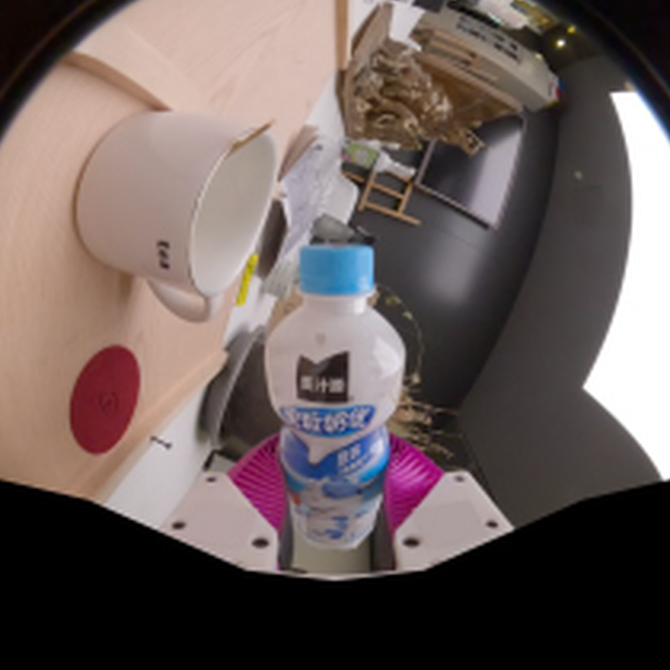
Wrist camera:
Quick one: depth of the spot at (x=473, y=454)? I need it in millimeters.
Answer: 2325 millimeters
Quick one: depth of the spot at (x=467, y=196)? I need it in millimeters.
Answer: 2103 millimeters
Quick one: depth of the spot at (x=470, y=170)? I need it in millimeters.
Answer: 2009 millimeters
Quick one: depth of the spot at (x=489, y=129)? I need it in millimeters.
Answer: 1813 millimeters
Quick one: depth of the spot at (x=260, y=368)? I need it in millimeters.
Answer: 480 millimeters
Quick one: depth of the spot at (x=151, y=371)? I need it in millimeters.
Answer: 220 millimeters
